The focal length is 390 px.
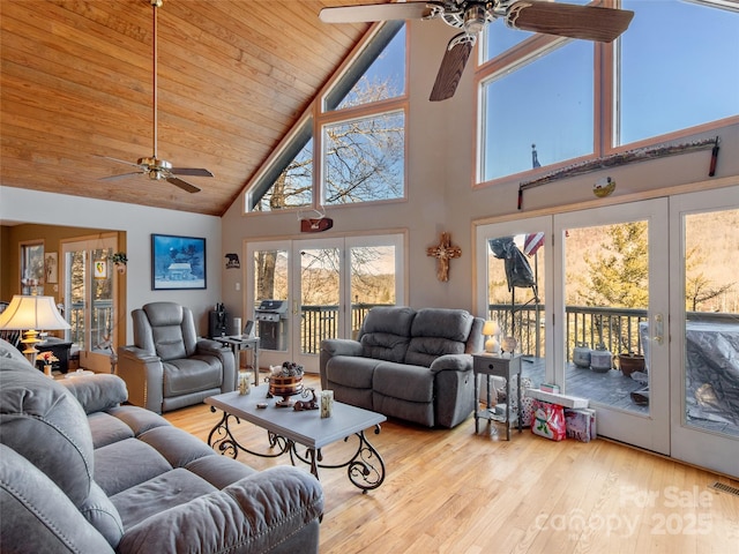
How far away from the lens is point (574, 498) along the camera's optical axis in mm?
2412

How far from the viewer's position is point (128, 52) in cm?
375

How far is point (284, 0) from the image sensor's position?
4.13 metres

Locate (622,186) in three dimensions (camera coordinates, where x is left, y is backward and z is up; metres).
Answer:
(-2.04, -3.14, 0.73)

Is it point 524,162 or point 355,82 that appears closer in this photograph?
point 524,162

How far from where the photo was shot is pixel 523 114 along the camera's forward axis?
13.4ft

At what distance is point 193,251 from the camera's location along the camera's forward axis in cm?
609

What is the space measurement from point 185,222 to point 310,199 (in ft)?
6.53

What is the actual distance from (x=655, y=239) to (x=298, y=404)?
2.93m

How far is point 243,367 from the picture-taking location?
6070 millimetres

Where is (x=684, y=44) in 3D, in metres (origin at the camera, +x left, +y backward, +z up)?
(-2.35, -2.92, 1.74)

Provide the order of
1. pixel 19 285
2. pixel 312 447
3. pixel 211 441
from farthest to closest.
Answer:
pixel 19 285 > pixel 211 441 > pixel 312 447

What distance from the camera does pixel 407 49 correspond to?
5.04 m

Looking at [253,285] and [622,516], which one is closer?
[622,516]

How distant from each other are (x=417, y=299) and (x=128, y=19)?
4.03m

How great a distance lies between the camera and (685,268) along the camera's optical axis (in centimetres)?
285

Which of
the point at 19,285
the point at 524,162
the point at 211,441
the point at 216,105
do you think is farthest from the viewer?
the point at 19,285

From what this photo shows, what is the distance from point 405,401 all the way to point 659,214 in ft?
8.32

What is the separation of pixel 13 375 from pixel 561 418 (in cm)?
358

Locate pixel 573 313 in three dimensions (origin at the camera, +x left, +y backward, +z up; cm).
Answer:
(-184, -353, -33)

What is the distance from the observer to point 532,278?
3.88m

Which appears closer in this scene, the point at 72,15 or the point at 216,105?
the point at 72,15

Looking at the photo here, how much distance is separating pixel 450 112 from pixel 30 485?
483cm
